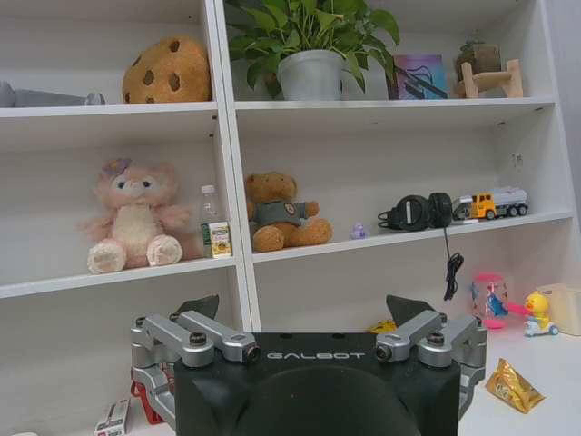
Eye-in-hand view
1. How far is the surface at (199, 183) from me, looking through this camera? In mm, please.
985 mm
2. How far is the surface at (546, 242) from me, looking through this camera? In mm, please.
1131 mm
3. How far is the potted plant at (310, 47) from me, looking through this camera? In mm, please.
860 mm
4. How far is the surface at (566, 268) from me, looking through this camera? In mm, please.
1082 mm
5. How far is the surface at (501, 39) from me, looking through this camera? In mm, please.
1196 mm
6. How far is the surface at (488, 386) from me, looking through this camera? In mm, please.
752 mm
